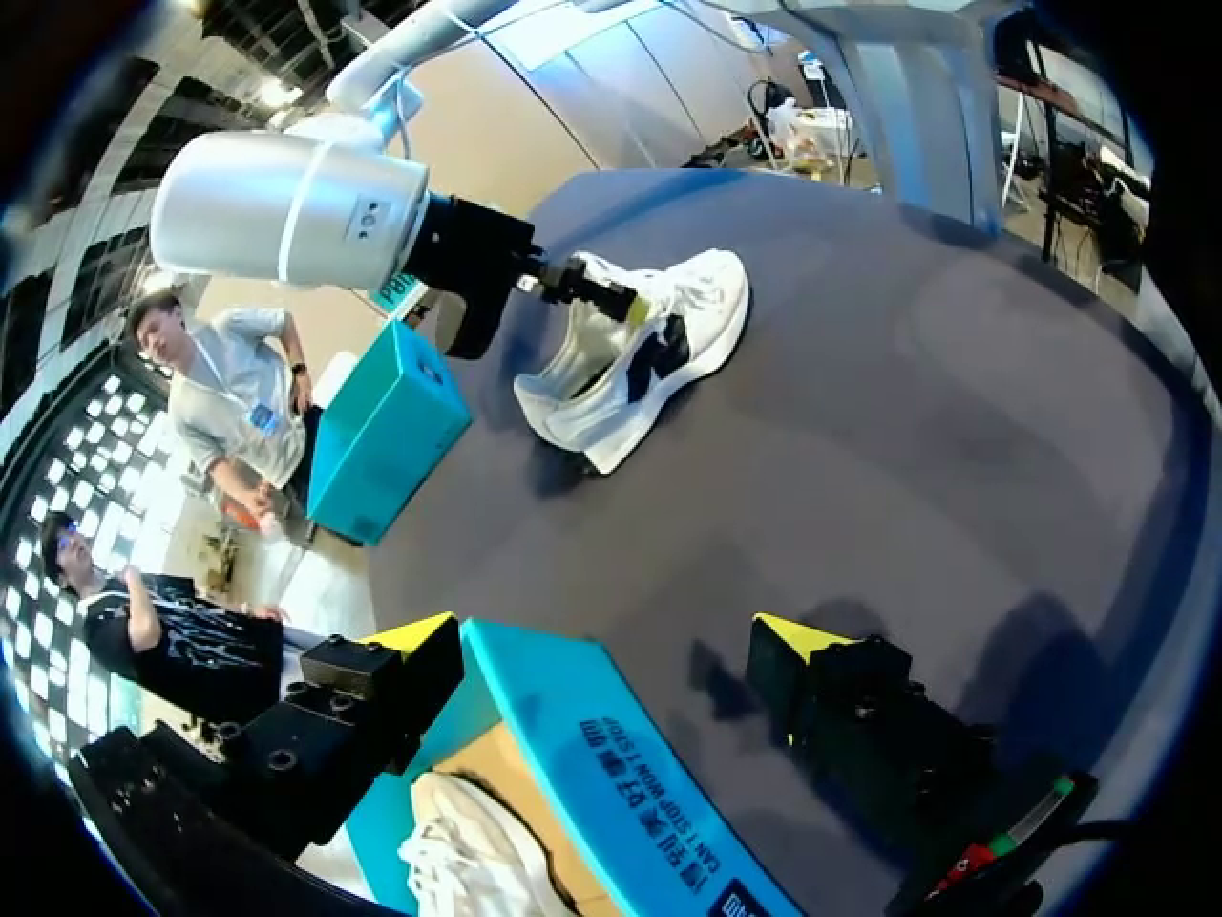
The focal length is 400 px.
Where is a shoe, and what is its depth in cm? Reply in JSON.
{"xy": [596, 400], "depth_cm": 35.5}
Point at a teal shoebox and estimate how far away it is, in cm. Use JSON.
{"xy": [396, 415], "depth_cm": 52.8}
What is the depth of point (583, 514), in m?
0.406
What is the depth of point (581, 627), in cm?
34.8
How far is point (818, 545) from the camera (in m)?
0.270
